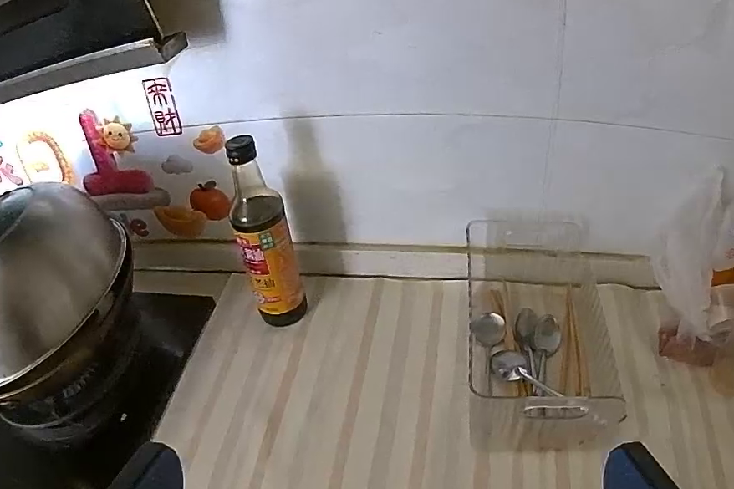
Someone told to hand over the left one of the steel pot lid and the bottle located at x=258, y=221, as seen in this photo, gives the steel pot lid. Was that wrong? no
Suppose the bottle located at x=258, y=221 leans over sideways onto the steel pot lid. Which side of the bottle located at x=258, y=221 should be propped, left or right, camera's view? left
